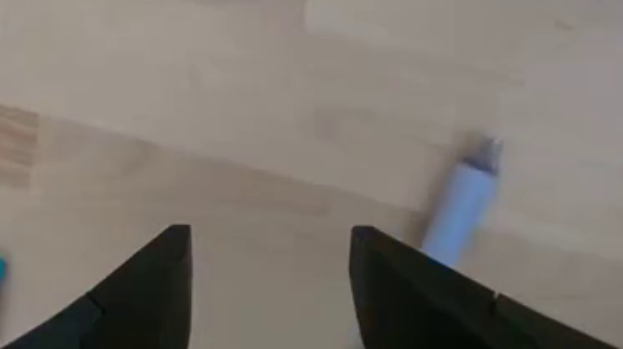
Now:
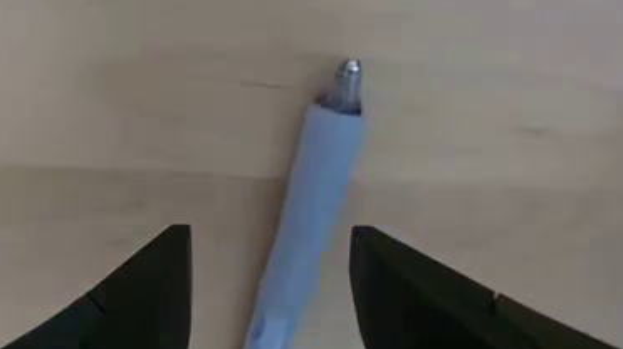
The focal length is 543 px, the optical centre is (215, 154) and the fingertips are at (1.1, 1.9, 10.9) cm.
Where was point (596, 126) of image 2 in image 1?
out of view
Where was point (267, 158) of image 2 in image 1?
[421, 196]
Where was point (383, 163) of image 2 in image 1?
[514, 219]
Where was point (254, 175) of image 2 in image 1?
[409, 207]
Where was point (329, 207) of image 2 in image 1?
[458, 244]
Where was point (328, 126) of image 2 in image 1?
[467, 178]
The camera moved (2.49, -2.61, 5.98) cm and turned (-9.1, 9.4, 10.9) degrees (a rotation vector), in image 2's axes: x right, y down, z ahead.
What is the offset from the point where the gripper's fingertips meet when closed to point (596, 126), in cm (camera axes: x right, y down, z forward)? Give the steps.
In image 1: out of view, so can't triangulate
Depth by eye ~ 13.8 cm
Right of the camera = (x - centre x) * depth / focal length = (596 - 215) * 13.8 / 543 = 9.7 cm
Down from the camera = (y - centre y) * depth / focal length = (126 - 154) * 13.8 / 543 = -0.7 cm
From the fingertips = (right, down, depth) - fingertips = (9.7, -0.7, 13.8) - (1.1, 1.9, 10.9) = (8.6, -2.6, 2.9) cm
Would the fingertips close on that exact spot? no
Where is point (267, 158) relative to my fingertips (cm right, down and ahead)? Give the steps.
In image 1: (421, 196)
Lens distortion: small
With the camera's turn undone = (421, 196) rotated by (9.1, -9.4, -10.9) degrees = (321, 80)
Shift in y = 80 - 158 = -78 px
Pixels from centre = 80 - 154 = -74 px
Depth = (focal length * move down - pixels from centre * move ahead) / shift = (543 * (-2.61) - (-74) * 5.98) / (-78) = (-1417.23 - (-442.52)) / (-78) = -974.71 / (-78) = 12.5 cm
Right of the camera = (x - centre x) * depth / focal length = (267 - 215) * 12.5 / 543 = 1.2 cm
Down from the camera = (y - centre y) * depth / focal length = (158 - 154) * 12.5 / 543 = 0.1 cm
From the fingertips = (right, down, depth) - fingertips = (1.2, 0.1, 12.5) - (1.1, 1.9, 10.9) = (0.1, -1.8, 1.6) cm
Would the fingertips close on that exact spot? no
